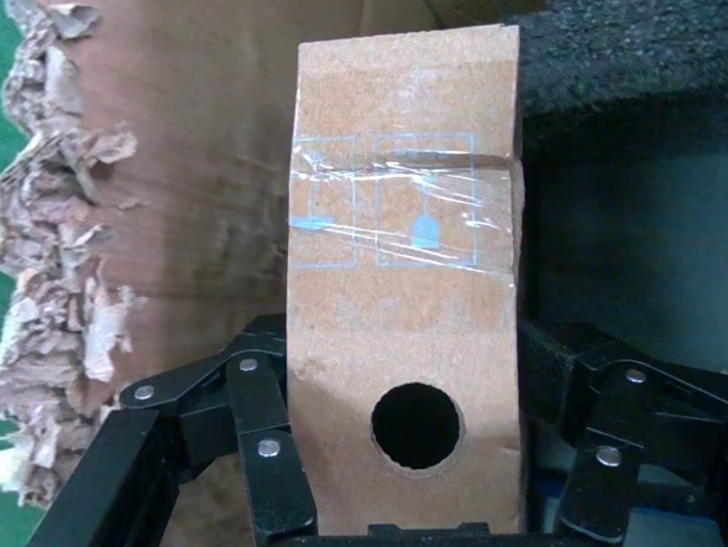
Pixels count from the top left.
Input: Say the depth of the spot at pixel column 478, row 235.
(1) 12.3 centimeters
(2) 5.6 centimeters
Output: 1
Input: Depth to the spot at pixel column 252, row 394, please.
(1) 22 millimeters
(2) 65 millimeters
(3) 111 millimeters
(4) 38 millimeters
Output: 3
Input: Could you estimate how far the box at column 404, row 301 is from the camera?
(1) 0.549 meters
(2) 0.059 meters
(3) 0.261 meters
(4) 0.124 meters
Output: 4
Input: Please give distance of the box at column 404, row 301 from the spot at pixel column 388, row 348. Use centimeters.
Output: 1.1 centimeters.
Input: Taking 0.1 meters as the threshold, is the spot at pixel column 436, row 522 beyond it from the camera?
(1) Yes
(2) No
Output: 1
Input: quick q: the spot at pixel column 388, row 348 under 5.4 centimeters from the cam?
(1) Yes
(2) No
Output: 2
